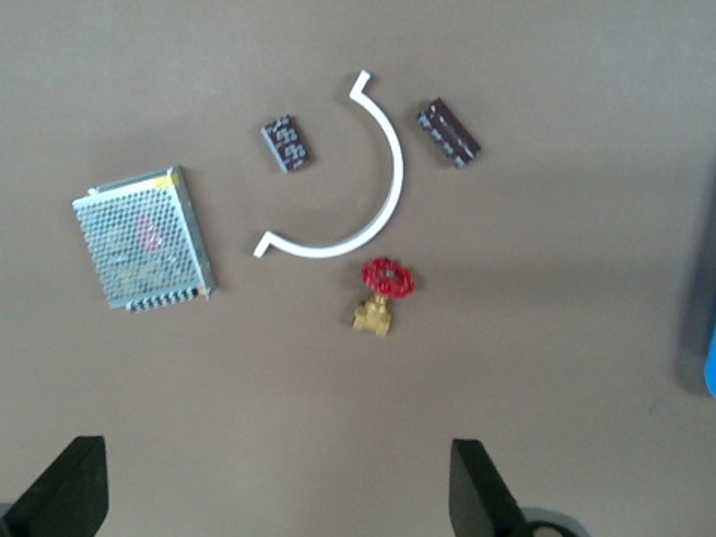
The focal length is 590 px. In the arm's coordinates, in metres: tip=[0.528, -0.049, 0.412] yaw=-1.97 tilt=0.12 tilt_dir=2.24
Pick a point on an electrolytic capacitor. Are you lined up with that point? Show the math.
Electrolytic capacitor: at (449, 133)
Going straight down, the gripper lands at: (329, 229)
Gap right in the picture ≈ 0.109 m
Gap up in the picture ≈ 0.092 m
Picture right, in the arm's axes = (cos(yaw), sin(yaw)) = (cos(-1.97), sin(-1.97)) = (-0.389, -0.921)
Picture up, in the arm's axes = (-sin(yaw), cos(yaw)) = (0.921, -0.389)
Move = gap right × picture right + gap up × picture up = 0.109 × (-0.389, -0.921) + 0.092 × (0.921, -0.389) = (0.042, -0.136) m
Target = tip + move = (0.528, -0.049) + (0.042, -0.136) = (0.570, -0.185) m
Length of the move = √(0.042² + (-0.136)²) = 0.142 m
Lined up (within 0.02 m)? 0.142 ≥ 0.02, so no
